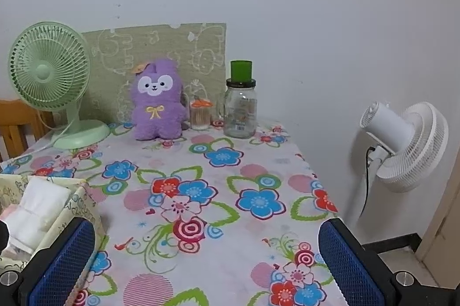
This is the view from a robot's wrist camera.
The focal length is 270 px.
Suppose the image is rotated 180 degrees. Which of the purple plush toy near column 160, row 113 or the green desk fan near column 50, row 59 would end up nearer the bottom edge?
The green desk fan
Which way would a fan aimed from the purple plush toy near column 160, row 113 at the white floor fan near column 411, row 140 push the air, left or right as seen by the camera?
Right
If a flashlight at the green desk fan near column 50, row 59 were aimed straight at the purple plush toy near column 160, row 113, which way across the photo would its beam point, left or right?
Right
From the camera, which is not to the right of the other, the green desk fan near column 50, row 59 or the white floor fan near column 411, row 140?
The green desk fan
For a loop over y counting up from 0 in top-left-origin pixel coordinates, which is reached first, the white floor fan near column 411, row 140 or the green desk fan near column 50, row 59?
The green desk fan
